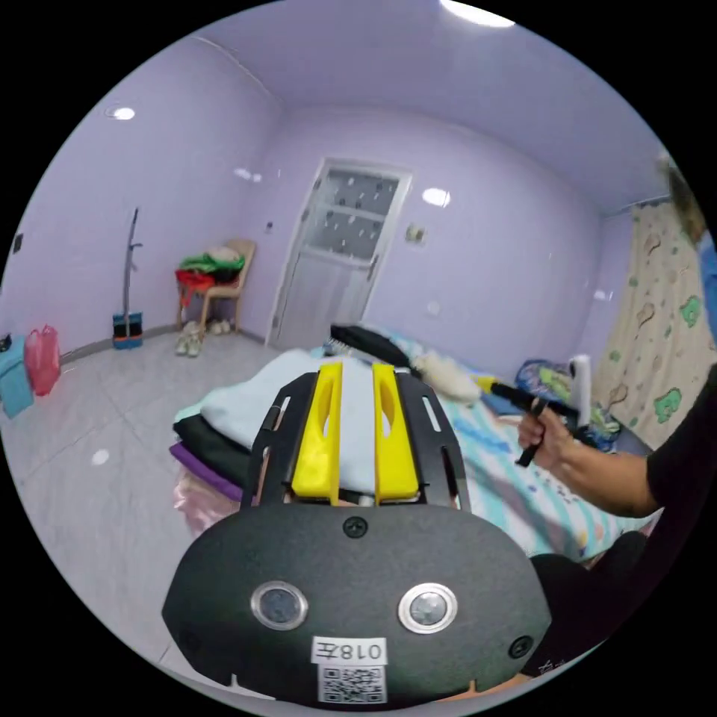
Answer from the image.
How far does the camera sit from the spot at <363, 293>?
1896 millimeters
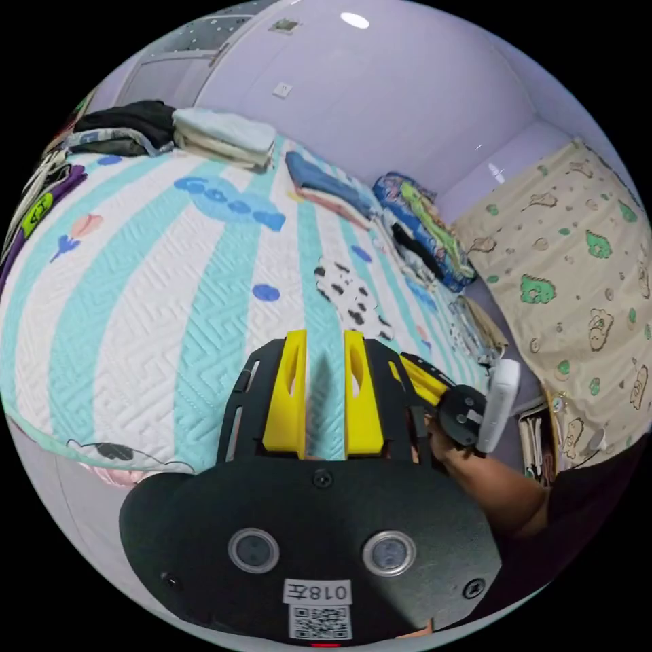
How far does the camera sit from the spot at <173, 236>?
202 millimeters
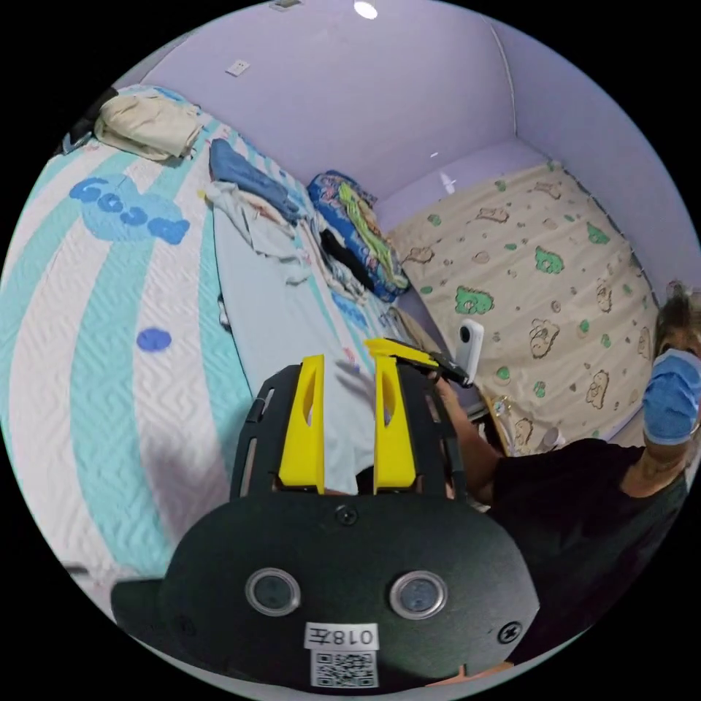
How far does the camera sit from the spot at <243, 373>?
259 millimeters
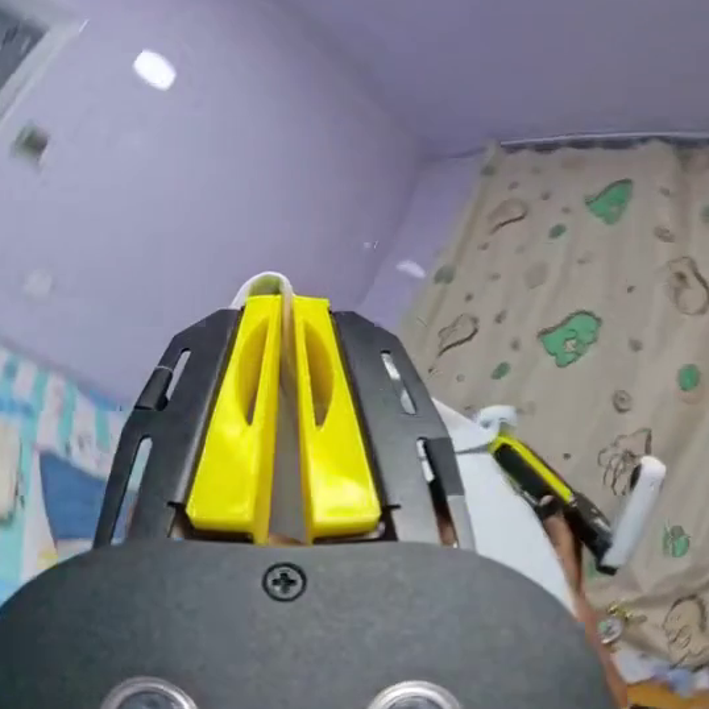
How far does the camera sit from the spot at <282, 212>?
1955 millimeters
